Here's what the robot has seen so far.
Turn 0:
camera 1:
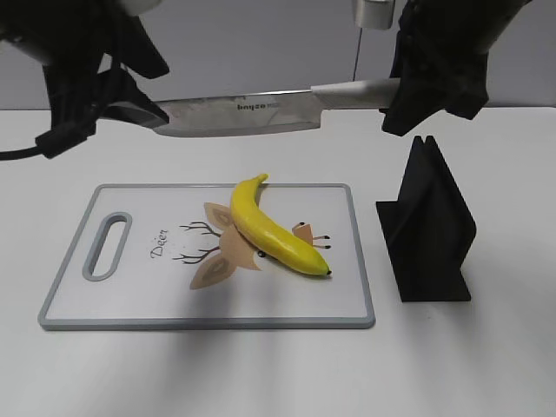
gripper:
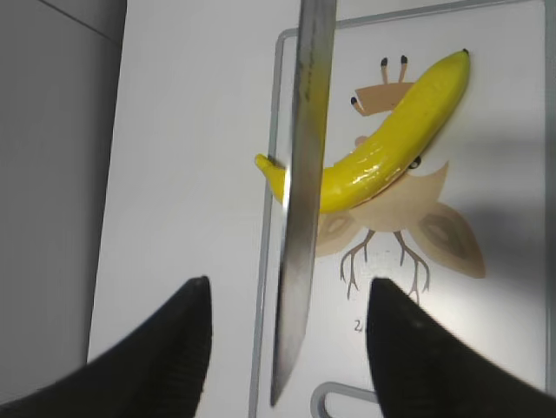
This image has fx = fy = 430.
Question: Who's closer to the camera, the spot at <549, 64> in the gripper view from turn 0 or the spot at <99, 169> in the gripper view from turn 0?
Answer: The spot at <549, 64> in the gripper view from turn 0

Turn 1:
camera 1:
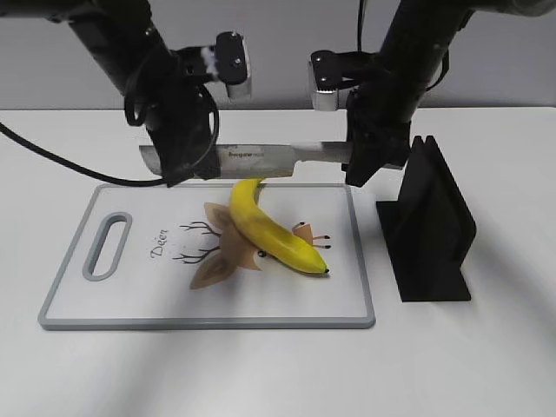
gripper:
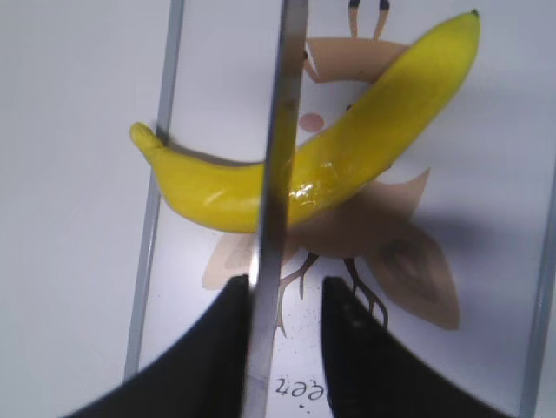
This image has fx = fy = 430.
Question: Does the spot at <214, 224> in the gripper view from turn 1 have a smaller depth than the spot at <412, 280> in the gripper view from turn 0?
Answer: Yes

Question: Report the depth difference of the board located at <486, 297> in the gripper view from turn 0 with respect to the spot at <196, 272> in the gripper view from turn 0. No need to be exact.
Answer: Roughly -12 cm

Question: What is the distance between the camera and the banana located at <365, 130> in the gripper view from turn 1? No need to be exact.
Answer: Roughly 20 cm

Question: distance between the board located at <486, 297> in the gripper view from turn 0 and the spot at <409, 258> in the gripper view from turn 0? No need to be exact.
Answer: Roughly 6 cm

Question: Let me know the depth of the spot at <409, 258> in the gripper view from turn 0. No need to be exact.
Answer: Roughly 32 cm

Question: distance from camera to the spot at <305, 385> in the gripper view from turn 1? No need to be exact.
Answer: Roughly 23 cm

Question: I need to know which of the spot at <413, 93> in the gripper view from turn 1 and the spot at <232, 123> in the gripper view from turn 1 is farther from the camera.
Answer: The spot at <232, 123> in the gripper view from turn 1

